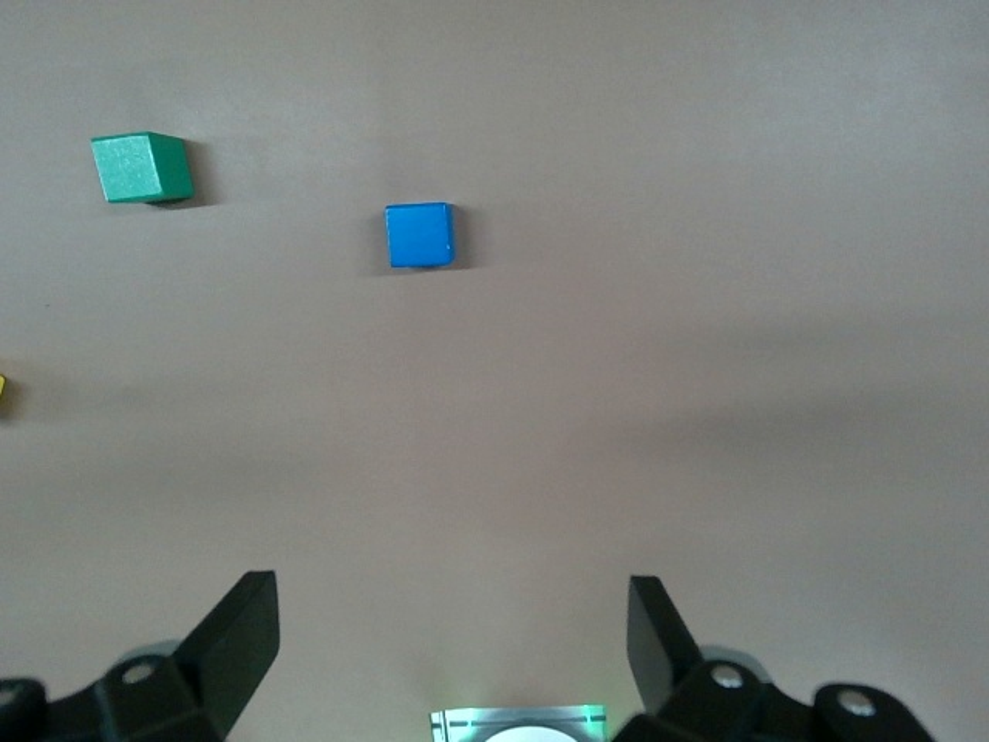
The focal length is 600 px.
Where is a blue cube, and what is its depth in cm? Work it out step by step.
Pixel: (419, 235)
Edges: (387, 238), (455, 233)
Span in the image = √((455 - 387)² + (238 - 233)²) = 68 px
Real span ≈ 5.6 cm
Depth = focal length × real span / span in the image = 600 × 5.6 / 68 = 49.4 cm
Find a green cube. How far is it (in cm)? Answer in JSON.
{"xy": [144, 169], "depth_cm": 47.6}
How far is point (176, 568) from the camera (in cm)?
62.8
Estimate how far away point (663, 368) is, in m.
0.560
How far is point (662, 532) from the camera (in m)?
0.605
